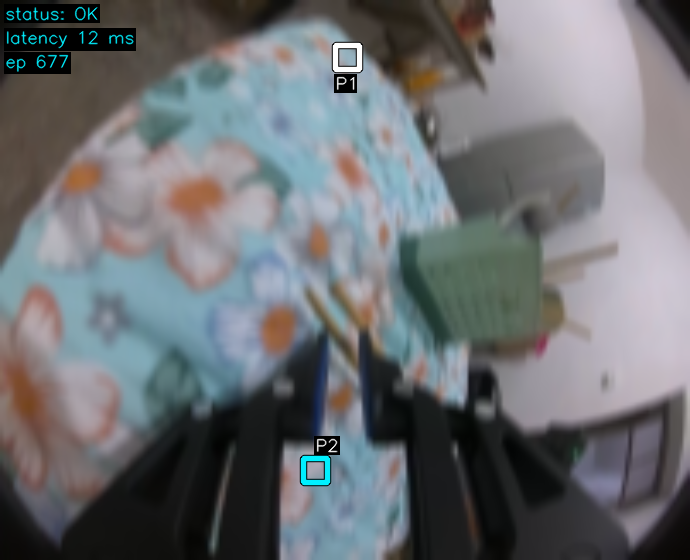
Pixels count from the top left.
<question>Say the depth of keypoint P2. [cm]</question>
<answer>12</answer>
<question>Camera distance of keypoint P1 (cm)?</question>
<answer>25</answer>
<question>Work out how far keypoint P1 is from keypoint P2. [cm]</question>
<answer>41</answer>
